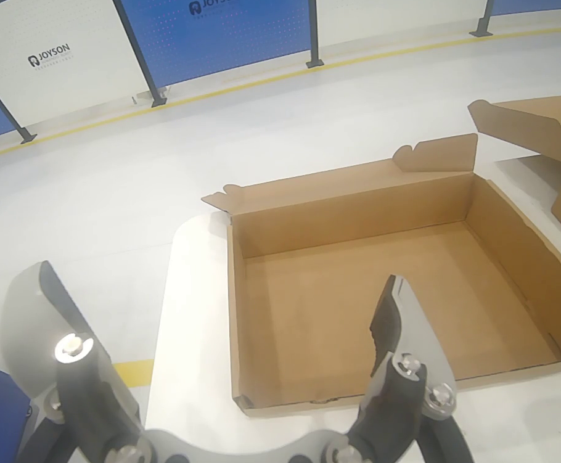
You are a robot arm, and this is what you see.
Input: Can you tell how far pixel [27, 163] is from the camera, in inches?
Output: 97.7 inches.
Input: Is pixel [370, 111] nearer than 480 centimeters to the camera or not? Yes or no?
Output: Yes.
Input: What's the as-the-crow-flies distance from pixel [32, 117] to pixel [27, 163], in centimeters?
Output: 68.2 centimeters.
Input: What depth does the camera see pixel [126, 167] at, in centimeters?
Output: 214.2 centimeters.
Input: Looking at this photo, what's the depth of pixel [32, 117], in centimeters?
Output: 281.0 centimeters.
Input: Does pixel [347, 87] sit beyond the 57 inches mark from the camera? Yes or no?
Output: Yes.
